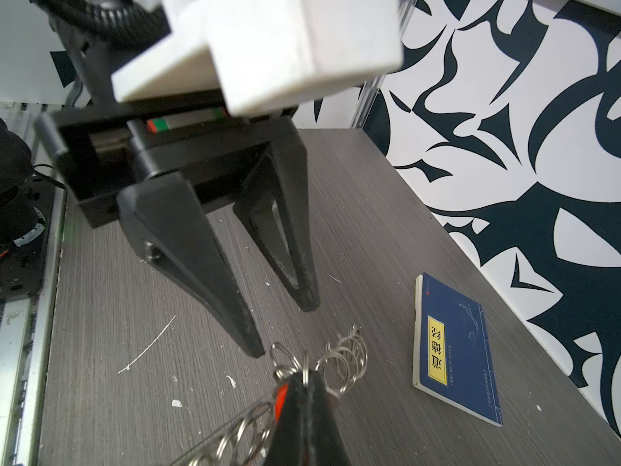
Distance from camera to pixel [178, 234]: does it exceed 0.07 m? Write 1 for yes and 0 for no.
1
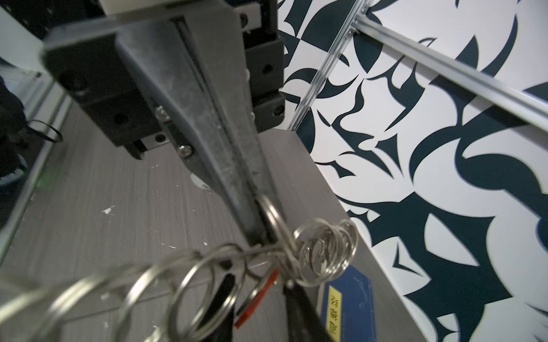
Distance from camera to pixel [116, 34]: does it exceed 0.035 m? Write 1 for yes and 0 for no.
1
